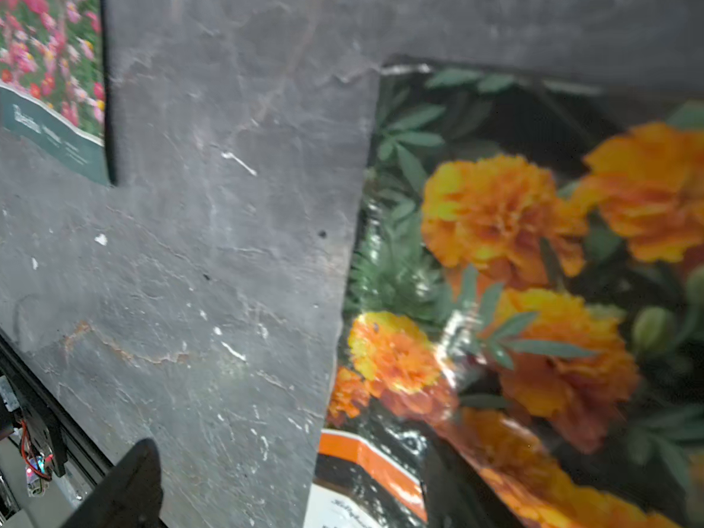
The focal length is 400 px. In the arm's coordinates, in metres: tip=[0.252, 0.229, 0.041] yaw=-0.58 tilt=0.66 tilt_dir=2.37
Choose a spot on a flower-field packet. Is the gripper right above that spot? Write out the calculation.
Flower-field packet: at (611, 297)
Where the gripper would land: (359, 383)
Gap right in the picture ~ 0.051 m
Gap up in the picture ~ 0.043 m
Picture right, in the arm's axes = (cos(yaw), sin(yaw)) = (cos(-0.58), sin(-0.58)) = (0.836, -0.548)
Picture up, in the arm's axes = (-sin(yaw), cos(yaw)) = (0.548, 0.836)
Move = gap right * picture right + gap up * picture up = 0.051 * (0.836, -0.548) + 0.043 * (0.548, 0.836) = (0.066, 0.008) m
Goal = tip + move = (0.252, 0.229) + (0.066, 0.008) = (0.318, 0.237) m
Length of the move = sqrt(0.066**2 + 0.008**2) = 0.066 m
Lined up (within 0.02 m)? 0.066 >= 0.02, so no
